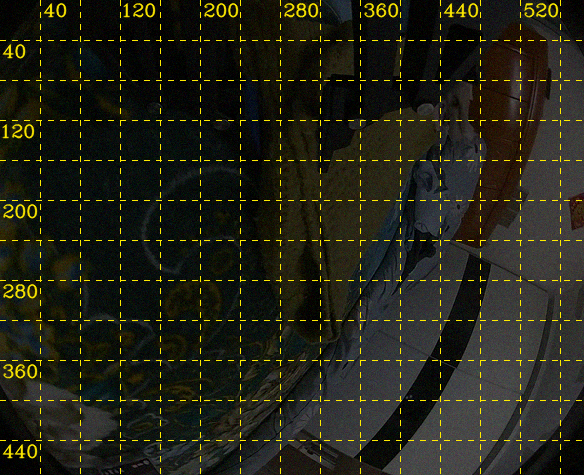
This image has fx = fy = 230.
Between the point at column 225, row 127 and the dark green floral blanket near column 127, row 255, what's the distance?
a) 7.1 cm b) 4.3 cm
a) 7.1 cm
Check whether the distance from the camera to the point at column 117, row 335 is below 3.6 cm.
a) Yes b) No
b) No
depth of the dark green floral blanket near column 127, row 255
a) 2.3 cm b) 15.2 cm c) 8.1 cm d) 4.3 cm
c) 8.1 cm
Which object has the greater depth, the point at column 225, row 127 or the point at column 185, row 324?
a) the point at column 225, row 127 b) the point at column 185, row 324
b) the point at column 185, row 324
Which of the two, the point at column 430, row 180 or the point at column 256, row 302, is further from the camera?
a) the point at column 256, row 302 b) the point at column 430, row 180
b) the point at column 430, row 180
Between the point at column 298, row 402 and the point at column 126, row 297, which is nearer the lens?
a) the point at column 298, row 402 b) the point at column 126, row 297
b) the point at column 126, row 297
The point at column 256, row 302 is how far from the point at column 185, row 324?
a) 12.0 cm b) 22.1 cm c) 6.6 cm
c) 6.6 cm
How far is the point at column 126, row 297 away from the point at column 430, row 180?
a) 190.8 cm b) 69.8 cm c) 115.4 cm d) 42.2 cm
b) 69.8 cm
